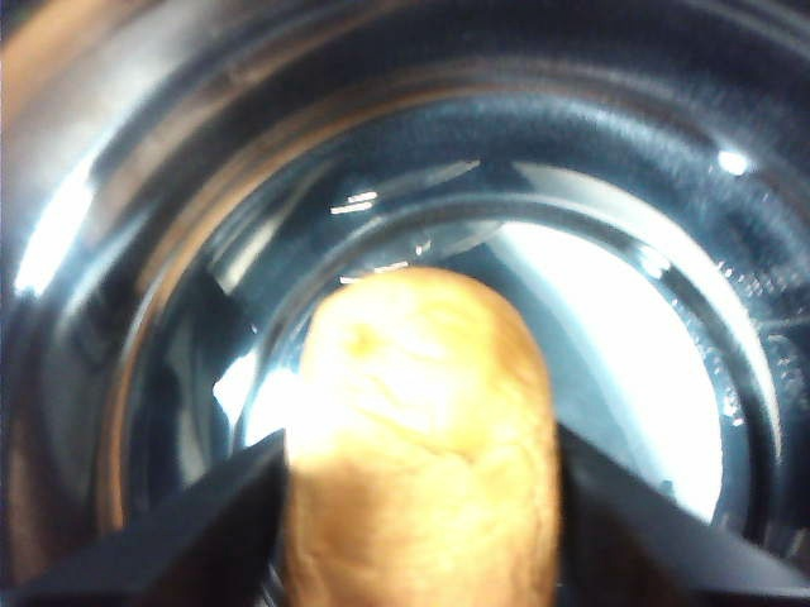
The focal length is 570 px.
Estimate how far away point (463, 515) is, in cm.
8.5
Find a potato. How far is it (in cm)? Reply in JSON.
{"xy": [423, 505], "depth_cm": 8.5}
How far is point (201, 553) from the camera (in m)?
0.082
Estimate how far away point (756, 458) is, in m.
0.148
